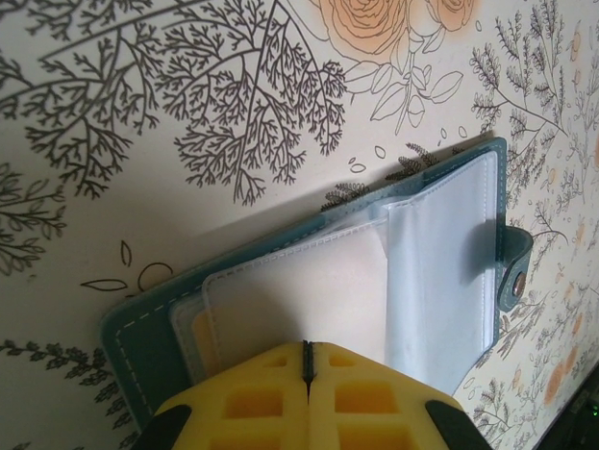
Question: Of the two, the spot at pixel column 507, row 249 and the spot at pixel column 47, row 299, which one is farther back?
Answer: the spot at pixel column 507, row 249

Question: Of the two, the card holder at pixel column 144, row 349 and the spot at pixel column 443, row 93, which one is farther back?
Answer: the spot at pixel column 443, row 93

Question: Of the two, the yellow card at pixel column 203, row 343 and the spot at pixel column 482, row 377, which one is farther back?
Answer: the spot at pixel column 482, row 377

